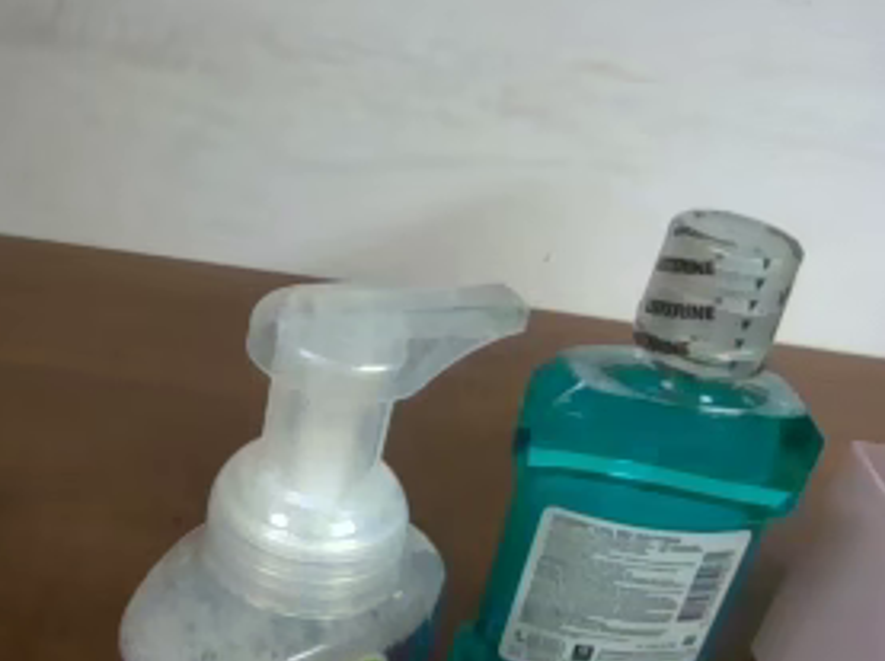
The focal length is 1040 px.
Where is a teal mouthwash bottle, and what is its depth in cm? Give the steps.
Position in the image: (666, 439)
Opposite edges: (515, 453), (764, 525)
Size in pixels = sqrt((764 - 515)**2 + (525 - 453)**2) = 259 px
Physical size ~ 6.8 cm
Distance from the camera = focal length * physical size / size in pixels = 1040 * 6.8 / 259 = 27.3 cm
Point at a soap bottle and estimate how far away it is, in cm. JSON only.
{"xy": [276, 637], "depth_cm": 20.5}
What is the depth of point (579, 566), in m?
0.279
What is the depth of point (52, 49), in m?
0.564
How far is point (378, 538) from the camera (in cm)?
20.6
